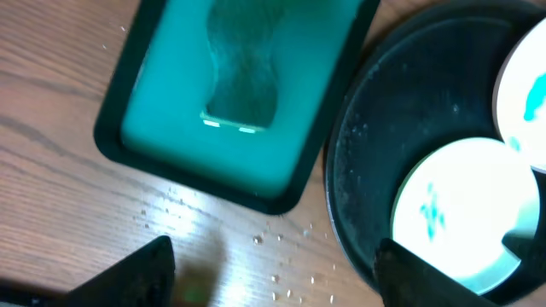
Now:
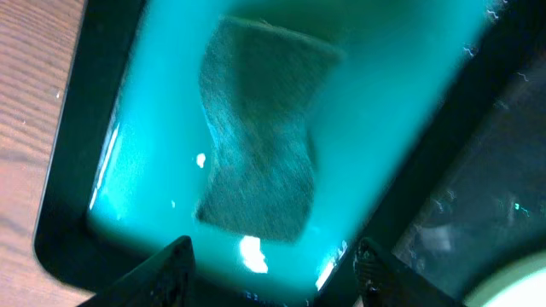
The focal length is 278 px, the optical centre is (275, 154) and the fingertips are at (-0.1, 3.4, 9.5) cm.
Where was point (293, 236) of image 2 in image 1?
[267, 123]
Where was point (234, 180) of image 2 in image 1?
[228, 85]
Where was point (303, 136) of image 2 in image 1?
[268, 60]
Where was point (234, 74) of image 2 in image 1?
[228, 20]
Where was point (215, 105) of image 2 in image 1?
[216, 40]
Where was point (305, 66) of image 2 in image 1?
[267, 16]
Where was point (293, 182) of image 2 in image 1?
[265, 88]
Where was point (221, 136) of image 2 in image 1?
[220, 61]
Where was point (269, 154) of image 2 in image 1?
[250, 67]
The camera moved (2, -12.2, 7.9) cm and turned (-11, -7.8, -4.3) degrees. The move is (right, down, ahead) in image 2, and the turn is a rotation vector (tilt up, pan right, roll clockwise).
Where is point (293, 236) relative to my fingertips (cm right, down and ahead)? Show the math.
Match in image 1: (267, 123)
Lens distortion: small
With the camera's turn undone = (267, 123) rotated by (11, 7.8, 4.3) degrees = (310, 68)
Parallax in y = 68 - 236 = -168 px
Pixels from centre = 68 - 154 = -86 px
Depth = (focal length * move down - pixels from centre * move ahead) / parallax = (278 * (-12.2) - (-86) * 7.9) / (-168) = (-3391.6 - (-679.4)) / (-168) = -2712.2 / (-168) = 16.1 cm
Right of the camera = (x - centre x) * depth / focal length = (293 - 275) * 16.1 / 278 = 1.0 cm
Down from the camera = (y - centre y) * depth / focal length = (236 - 154) * 16.1 / 278 = 4.7 cm
From the fingertips = (right, down, depth) - fingertips = (1.0, 4.7, 16.1) - (-0.1, 3.4, 9.5) = (1.1, 1.3, 6.6) cm
Is that point where the fingertips would close? no
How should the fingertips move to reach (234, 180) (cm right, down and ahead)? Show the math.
Match in image 1: (228, 85)
Lens distortion: small
With the camera's turn undone = (228, 85) rotated by (11, 7.8, 4.3) degrees = (272, 24)
Parallax in y = 24 - 180 = -156 px
Pixels from centre = 24 - 154 = -130 px
Depth = (focal length * move down - pixels from centre * move ahead) / parallax = (278 * (-12.2) - (-130) * 7.9) / (-156) = (-3391.6 - (-1027)) / (-156) = -2364.6 / (-156) = 15.2 cm
Right of the camera = (x - centre x) * depth / focal length = (234 - 275) * 15.2 / 278 = -2.2 cm
Down from the camera = (y - centre y) * depth / focal length = (180 - 154) * 15.2 / 278 = 1.4 cm
From the fingertips = (right, down, depth) - fingertips = (-2.2, 1.4, 15.2) - (-0.1, 3.4, 9.5) = (-2.1, -2.0, 5.7) cm
Is that point where the fingertips would close? no
